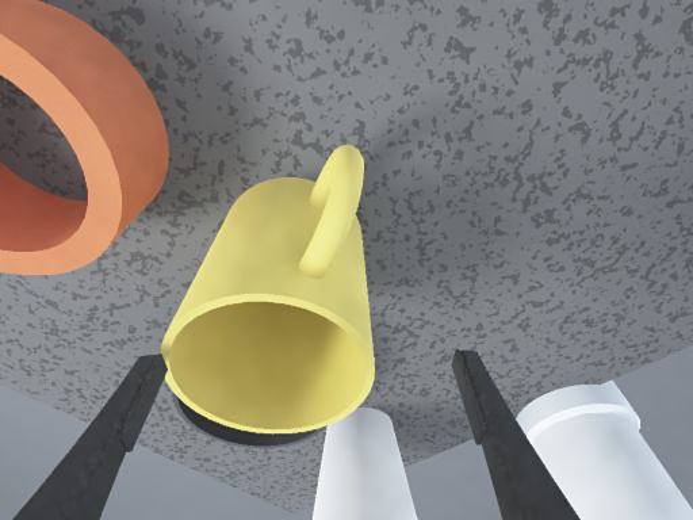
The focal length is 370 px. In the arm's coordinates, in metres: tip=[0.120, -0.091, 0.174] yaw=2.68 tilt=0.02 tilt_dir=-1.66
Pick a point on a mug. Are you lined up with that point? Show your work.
Mug: at (274, 341)
Going straight down, the gripper lands at: (320, 226)
Offset right in the picture ≈ -0.024 m
Offset up in the picture ≈ -0.046 m
Picture right, in the arm's axes = (cos(yaw), sin(yaw)) = (cos(2.68), sin(2.68)) = (-0.895, 0.445)
Picture up, in the arm's axes = (-sin(yaw), cos(yaw)) = (-0.445, -0.895)
Move = offset right · picture right + offset up · picture up = -0.024 · (-0.895, 0.445) + (-0.046) · (-0.445, -0.895) = (0.042, 0.030) m
Goal = tip + move = (0.120, -0.091) + (0.042, 0.030) = (0.162, -0.061) m
Distance to move = √(0.042² + 0.030²) = 0.052 m
Lined up (within 0.02 m)? 0.052 ≥ 0.02, so no
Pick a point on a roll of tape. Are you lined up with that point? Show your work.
Roll of tape: at (96, 129)
Going straight down, the gripper lands at: (320, 226)
Offset right in the picture ≈ -0.073 m
Offset up in the picture ≈ 0.063 m
Picture right, in the arm's axes = (cos(yaw), sin(yaw)) = (cos(2.68), sin(2.68)) = (-0.895, 0.445)
Picture up, in the arm's axes = (-sin(yaw), cos(yaw)) = (-0.445, -0.895)
Move = offset right · picture right + offset up · picture up = -0.073 · (-0.895, 0.445) + 0.063 · (-0.445, -0.895) = (0.037, -0.089) m
Goal = tip + move = (0.120, -0.091) + (0.037, -0.089) = (0.157, -0.180) m
Distance to move = √(0.037² + (-0.089)²) = 0.096 m
Lined up (within 0.02 m)? 0.096 ≥ 0.02, so no
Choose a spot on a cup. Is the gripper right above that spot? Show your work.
Cup: at (363, 471)
Going straight down, the gripper lands at: (320, 226)
Offset right in the picture ≈ 0.025 m
Offset up in the picture ≈ -0.162 m
Picture right, in the arm's axes = (cos(yaw), sin(yaw)) = (cos(2.68), sin(2.68)) = (-0.895, 0.445)
Picture up, in the arm's axes = (-sin(yaw), cos(yaw)) = (-0.445, -0.895)
Move = offset right · picture right + offset up · picture up = 0.025 · (-0.895, 0.445) + (-0.162) · (-0.445, -0.895) = (0.050, 0.156) m
Goal = tip + move = (0.120, -0.091) + (0.050, 0.156) = (0.170, 0.065) m
Distance to move = √(0.050² + 0.156²) = 0.164 m
Lined up (within 0.02 m)? 0.164 ≥ 0.02, so no
